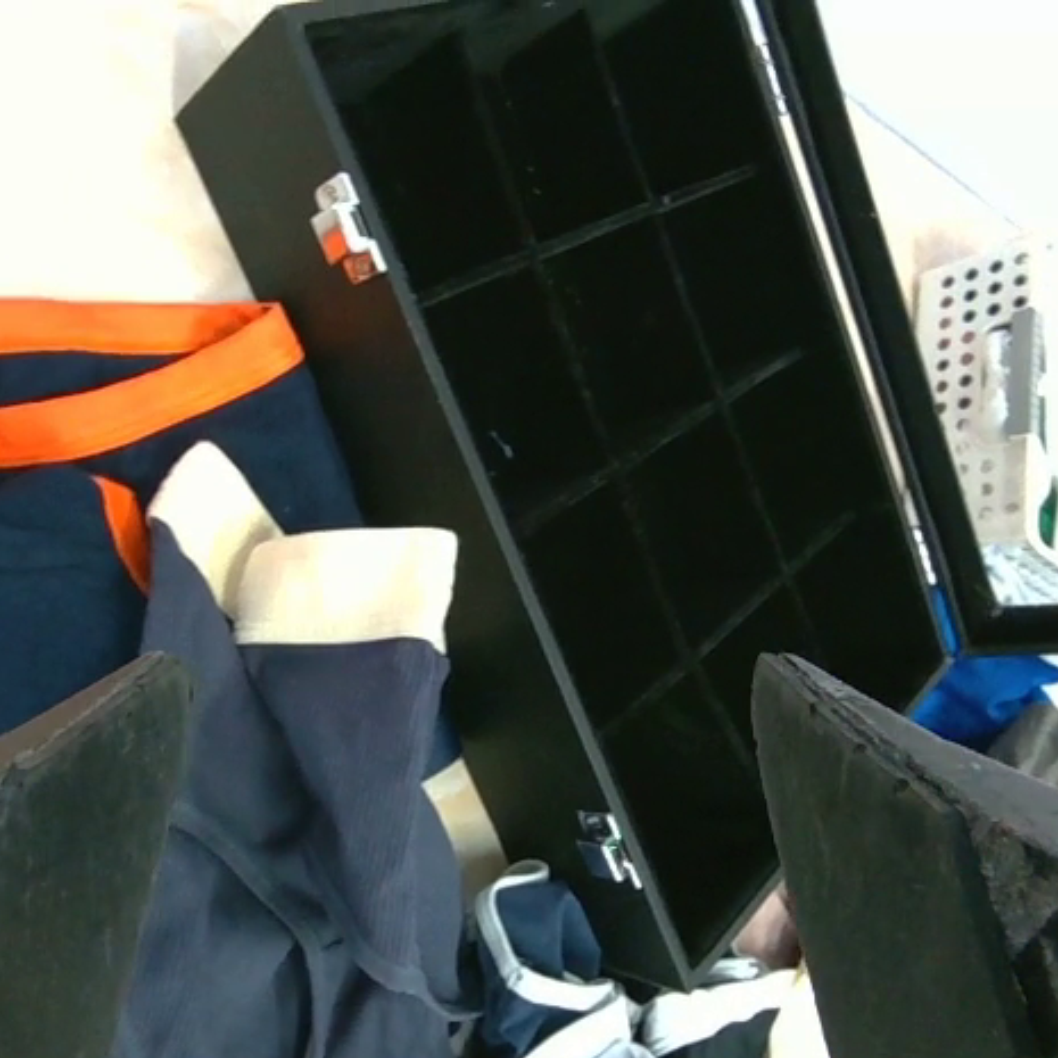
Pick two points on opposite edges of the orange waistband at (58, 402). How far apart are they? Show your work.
Actual span ≈ 5.0 cm
Endpoints: (54, 461), (65, 304)
Span in the image = √((65 - 54)² + (461 - 304)²) = 157 px
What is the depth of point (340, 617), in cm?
30.2
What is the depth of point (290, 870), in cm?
30.8
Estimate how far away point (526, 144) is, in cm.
36.6
